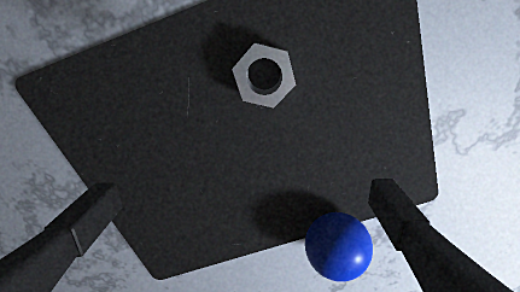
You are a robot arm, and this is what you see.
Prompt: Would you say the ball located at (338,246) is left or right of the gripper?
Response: That's right.

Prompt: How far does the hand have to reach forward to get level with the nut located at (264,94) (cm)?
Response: 9.4 cm forward.

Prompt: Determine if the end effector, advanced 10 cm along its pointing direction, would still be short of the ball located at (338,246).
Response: No.

